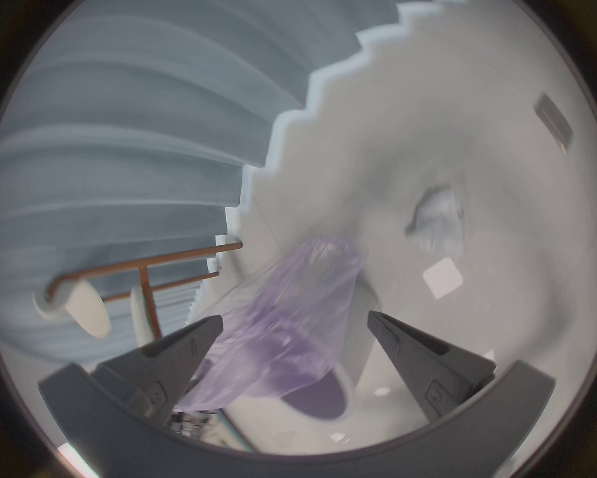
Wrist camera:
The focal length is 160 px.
Query: Camera-to-spot at pixel x=364, y=366 range, in cm? No need to be exact. Number only.
Result: 36
Query: How far back from the lens is the spot at pixel x=322, y=227, in cm? No need to be exact. Number only.
Result: 41
Query: Report the depth value at the spot at pixel x=259, y=256. Report lengths in cm. No need to be exact. Number only.
Result: 58
